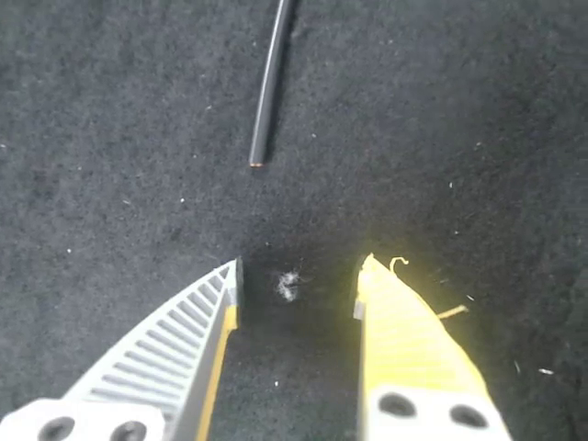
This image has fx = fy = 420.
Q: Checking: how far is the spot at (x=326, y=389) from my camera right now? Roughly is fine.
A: Estimated at 14 cm.
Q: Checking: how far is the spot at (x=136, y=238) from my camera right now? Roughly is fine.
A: Estimated at 13 cm.
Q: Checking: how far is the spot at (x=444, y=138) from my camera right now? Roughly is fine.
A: Estimated at 12 cm.
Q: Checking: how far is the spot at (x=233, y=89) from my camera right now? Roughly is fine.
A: Estimated at 12 cm.
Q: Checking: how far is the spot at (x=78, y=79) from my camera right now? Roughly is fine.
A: Estimated at 12 cm.
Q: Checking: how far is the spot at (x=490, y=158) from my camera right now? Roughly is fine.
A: Estimated at 12 cm.
